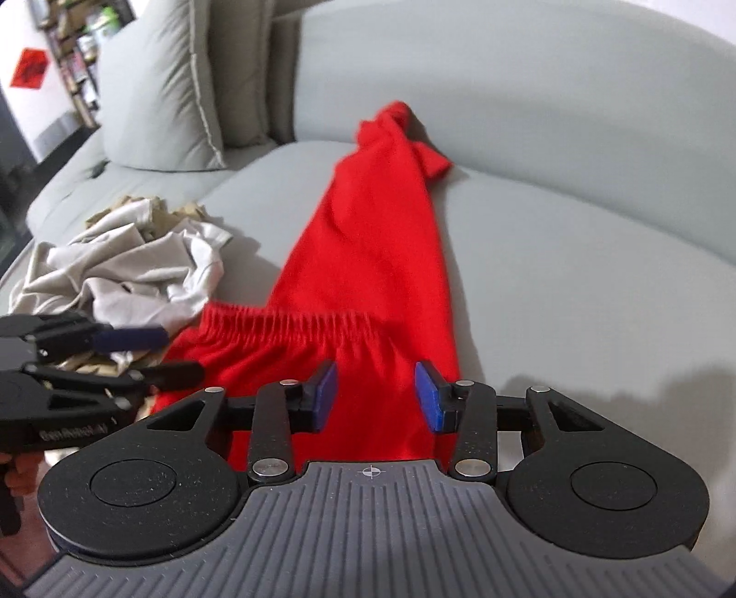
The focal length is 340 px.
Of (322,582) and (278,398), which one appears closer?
(322,582)

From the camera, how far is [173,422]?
0.233 ft

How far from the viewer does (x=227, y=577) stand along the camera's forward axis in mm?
32

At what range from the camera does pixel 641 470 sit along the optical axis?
4.8cm

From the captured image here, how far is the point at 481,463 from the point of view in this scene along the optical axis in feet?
0.200

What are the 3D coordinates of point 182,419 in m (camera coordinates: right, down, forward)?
(-0.049, 0.030, 0.073)

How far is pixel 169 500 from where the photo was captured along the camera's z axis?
0.044m

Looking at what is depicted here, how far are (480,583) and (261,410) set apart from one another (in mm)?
66

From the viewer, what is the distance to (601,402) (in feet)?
0.706

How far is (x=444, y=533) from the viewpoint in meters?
0.042

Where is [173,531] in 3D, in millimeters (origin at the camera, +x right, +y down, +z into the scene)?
(-32, 37, 38)

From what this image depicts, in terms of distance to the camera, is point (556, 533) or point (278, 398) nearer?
point (556, 533)

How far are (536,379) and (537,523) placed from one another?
224 millimetres

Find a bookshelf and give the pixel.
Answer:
(69, 46)

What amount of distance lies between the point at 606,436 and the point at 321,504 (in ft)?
0.213

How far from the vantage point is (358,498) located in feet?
0.169

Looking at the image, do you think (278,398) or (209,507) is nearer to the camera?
(209,507)
